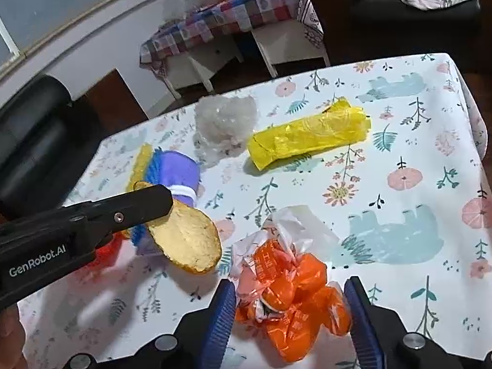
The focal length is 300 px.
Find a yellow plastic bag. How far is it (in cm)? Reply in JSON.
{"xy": [341, 125], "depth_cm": 21.0}
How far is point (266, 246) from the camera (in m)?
0.122
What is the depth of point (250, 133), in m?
0.251
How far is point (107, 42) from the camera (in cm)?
146.0
